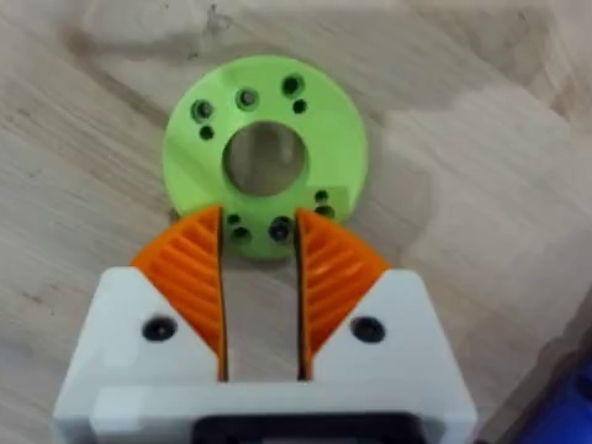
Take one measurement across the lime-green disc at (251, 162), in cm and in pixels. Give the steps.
Actual span ≈ 8.6 cm
Endpoints: (178, 210), (348, 99)
Span in pixels = √((348 - 178)² + (210 - 99)²) = 203 px
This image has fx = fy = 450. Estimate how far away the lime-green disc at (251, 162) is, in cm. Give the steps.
Depth = focal length · actual span / span in pixels = 450 · 8.6 / 203 = 19.1 cm
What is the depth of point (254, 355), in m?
0.25
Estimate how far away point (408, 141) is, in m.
0.21
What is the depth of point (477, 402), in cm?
25.9
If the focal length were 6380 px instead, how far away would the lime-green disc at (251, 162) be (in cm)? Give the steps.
Depth = focal length · actual span / span in pixels = 6380 · 8.6 / 203 = 270.3 cm
